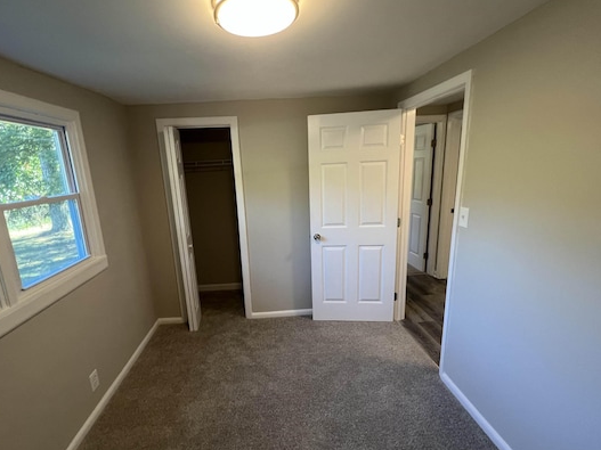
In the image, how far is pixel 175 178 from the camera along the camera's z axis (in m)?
2.38

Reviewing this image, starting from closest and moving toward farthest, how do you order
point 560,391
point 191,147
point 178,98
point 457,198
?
point 560,391 < point 457,198 < point 178,98 < point 191,147

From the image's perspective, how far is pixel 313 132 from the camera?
253 centimetres

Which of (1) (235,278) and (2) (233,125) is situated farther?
(1) (235,278)

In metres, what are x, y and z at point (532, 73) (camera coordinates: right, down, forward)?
(1.02, -0.67, 1.35)

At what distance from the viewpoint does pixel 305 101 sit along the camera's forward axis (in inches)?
104

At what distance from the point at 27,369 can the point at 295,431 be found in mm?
1488

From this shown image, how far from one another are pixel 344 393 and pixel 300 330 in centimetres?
86

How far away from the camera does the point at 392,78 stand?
223 centimetres

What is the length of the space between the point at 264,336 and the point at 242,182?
1533mm

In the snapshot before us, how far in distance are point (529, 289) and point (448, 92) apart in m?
1.29

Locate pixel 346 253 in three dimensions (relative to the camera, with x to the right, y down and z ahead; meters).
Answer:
(0.43, 0.29, 2.73)

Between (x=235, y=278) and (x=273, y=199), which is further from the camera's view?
(x=235, y=278)

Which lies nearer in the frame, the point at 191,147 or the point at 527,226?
the point at 527,226

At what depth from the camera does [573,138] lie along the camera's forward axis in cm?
120

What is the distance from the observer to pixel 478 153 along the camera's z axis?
5.50 feet

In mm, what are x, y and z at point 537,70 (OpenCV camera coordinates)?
(1023, -673, 1324)

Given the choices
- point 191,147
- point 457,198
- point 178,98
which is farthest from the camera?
point 191,147

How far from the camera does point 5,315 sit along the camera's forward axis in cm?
112

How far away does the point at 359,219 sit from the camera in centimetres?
266

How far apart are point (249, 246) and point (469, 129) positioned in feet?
6.72

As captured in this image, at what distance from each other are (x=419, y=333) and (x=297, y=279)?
1.27 metres

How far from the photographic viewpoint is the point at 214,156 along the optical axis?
3.50 m
